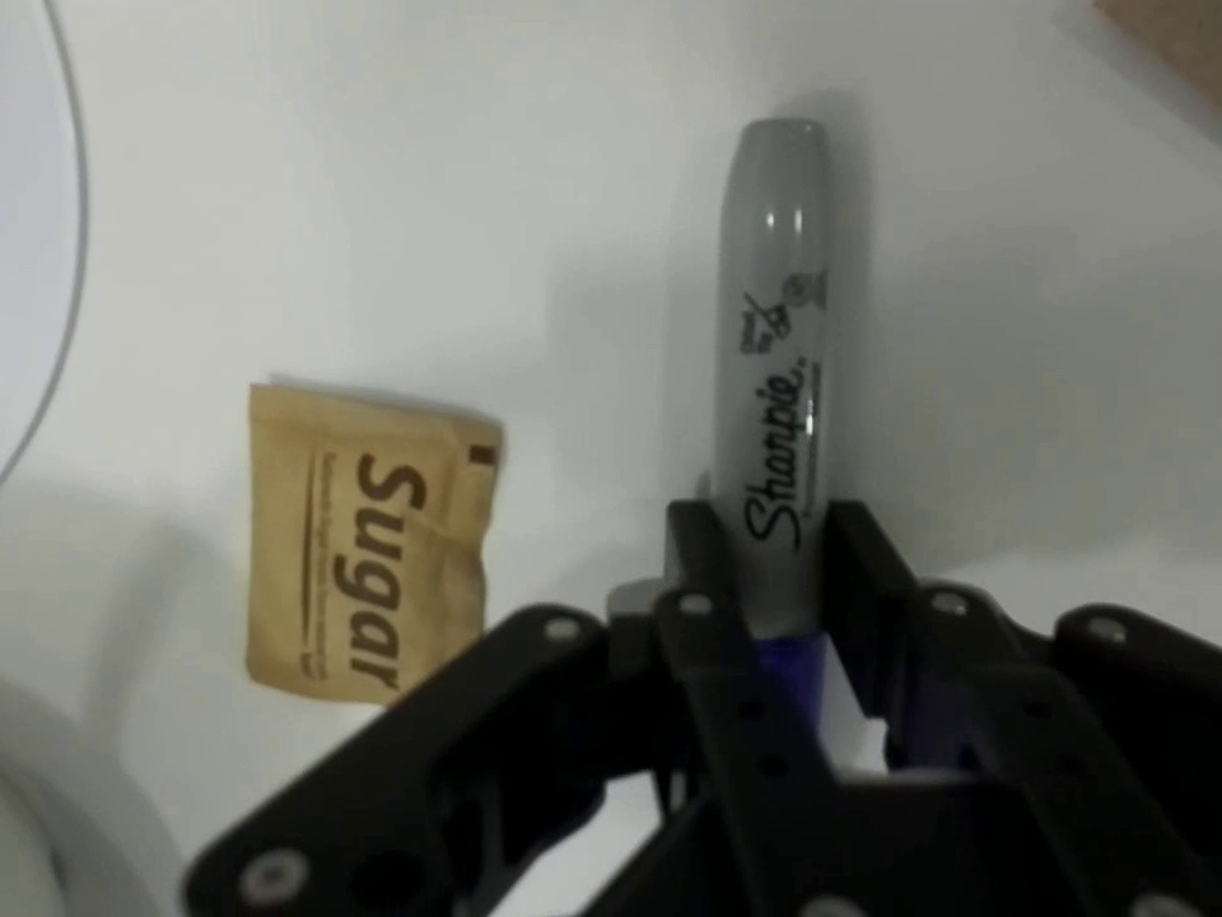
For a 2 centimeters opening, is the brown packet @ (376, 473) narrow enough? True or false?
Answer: false
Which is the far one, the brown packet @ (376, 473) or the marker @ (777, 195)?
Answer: the brown packet
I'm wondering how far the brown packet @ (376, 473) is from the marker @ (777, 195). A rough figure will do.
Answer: 8 centimeters
